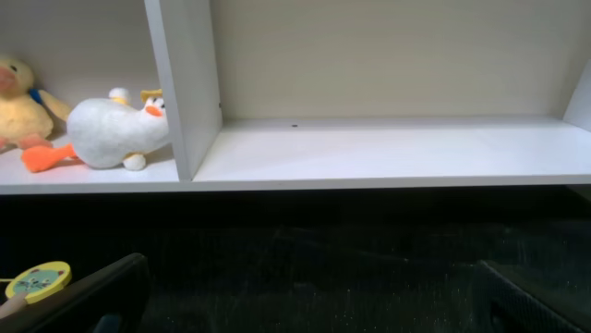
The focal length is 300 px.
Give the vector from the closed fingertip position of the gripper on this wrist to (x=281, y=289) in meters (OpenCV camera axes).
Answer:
(-0.013, 0.088, 0.199)

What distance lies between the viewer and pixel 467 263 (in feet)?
1.053

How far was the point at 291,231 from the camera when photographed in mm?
375

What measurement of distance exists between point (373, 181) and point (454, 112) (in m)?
0.279

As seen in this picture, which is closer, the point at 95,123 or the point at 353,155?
the point at 95,123

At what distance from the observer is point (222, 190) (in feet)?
1.041

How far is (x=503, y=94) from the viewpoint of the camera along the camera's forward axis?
488 millimetres

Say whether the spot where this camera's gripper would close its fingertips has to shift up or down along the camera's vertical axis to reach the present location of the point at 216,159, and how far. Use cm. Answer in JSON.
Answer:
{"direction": "up", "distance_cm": 4.2}

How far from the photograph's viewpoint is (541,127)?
453 millimetres

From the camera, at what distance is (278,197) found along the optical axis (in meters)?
0.443

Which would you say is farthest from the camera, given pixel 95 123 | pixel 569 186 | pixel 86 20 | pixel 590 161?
pixel 569 186

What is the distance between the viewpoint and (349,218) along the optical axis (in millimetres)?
395

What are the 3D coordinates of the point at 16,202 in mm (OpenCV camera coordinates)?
(-412, 48, 445)

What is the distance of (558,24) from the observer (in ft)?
1.446

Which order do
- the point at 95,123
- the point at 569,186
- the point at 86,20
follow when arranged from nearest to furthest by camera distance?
the point at 95,123 → the point at 86,20 → the point at 569,186

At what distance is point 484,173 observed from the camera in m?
0.328

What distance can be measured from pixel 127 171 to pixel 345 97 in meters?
0.327

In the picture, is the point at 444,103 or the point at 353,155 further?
the point at 444,103

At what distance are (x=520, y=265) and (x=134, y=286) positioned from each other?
374 mm

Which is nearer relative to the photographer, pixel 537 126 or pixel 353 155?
pixel 353 155

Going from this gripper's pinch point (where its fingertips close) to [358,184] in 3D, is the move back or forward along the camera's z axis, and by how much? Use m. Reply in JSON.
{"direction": "forward", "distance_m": 0.221}

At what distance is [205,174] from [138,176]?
2.85 inches

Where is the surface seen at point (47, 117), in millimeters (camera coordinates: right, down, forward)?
(-339, -72, 412)

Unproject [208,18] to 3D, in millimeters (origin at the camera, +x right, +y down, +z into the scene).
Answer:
(-113, -198, 395)

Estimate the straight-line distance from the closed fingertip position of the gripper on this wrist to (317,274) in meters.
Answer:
0.230

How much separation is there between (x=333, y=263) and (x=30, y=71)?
1.520ft

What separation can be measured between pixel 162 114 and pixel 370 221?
10.97 inches
